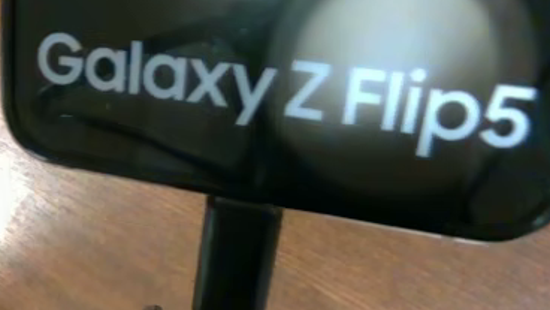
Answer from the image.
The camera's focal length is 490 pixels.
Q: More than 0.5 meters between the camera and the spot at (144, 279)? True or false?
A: false
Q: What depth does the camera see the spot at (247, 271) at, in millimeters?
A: 75 millimeters
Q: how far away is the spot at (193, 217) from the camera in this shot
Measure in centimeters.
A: 26.9 centimeters
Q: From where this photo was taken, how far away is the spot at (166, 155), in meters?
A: 0.065 meters
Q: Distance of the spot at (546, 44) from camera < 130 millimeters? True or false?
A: true
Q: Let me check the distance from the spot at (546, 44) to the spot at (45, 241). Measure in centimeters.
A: 29.1 centimeters
